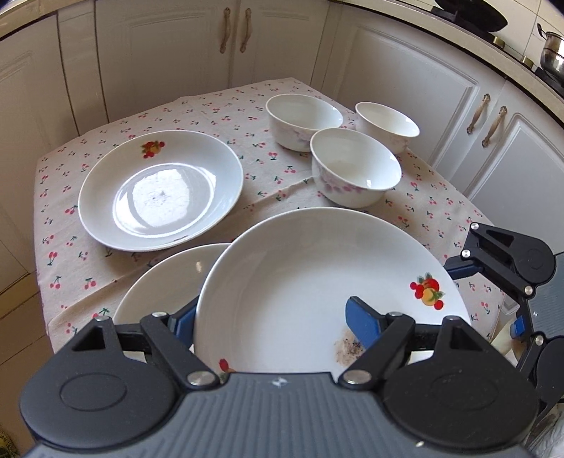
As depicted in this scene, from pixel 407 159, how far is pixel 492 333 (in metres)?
0.301

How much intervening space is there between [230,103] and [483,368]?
1.576 ft

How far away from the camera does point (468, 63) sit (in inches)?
18.82

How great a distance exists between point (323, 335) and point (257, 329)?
0.135 ft

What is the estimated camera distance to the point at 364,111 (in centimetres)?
40.0

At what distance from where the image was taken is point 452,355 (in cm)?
6.0

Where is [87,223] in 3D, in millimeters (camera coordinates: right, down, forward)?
(-183, -7, 200)

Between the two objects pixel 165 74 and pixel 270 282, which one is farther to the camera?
pixel 165 74

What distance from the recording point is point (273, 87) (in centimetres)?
49.4

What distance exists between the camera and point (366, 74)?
0.756 m

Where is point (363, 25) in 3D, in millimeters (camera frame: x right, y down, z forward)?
(268, -671, 651)

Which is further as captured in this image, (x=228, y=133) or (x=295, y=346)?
(x=228, y=133)

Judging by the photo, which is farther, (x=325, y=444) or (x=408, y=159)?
(x=408, y=159)

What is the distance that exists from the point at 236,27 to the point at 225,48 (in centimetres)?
7.4

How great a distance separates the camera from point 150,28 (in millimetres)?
430

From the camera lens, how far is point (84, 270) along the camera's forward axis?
20.1cm

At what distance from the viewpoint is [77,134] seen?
1.583 ft
